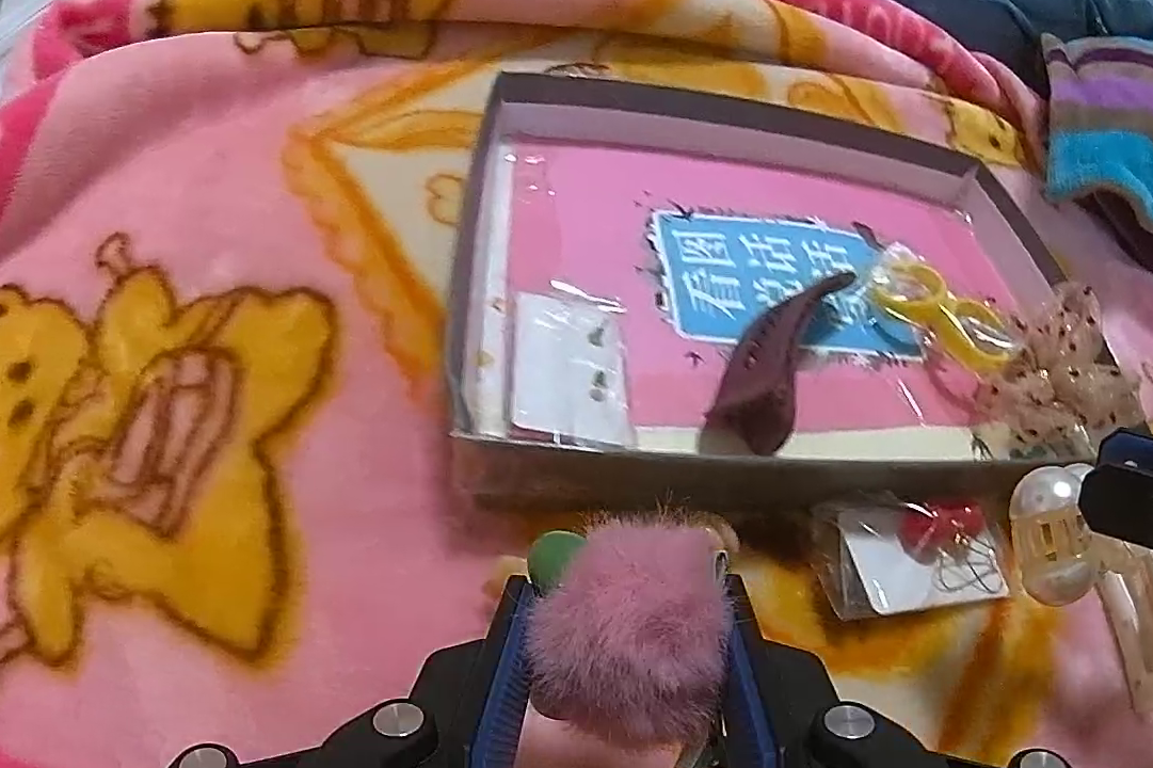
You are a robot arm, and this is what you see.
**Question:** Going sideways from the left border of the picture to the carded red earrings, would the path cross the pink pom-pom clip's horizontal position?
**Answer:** Yes.

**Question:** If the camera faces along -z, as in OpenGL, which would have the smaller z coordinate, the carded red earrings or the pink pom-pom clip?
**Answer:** The carded red earrings.

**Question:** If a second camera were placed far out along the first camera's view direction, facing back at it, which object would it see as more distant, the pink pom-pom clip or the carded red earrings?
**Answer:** The pink pom-pom clip.

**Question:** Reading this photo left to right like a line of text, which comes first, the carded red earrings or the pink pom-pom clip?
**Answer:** The pink pom-pom clip.

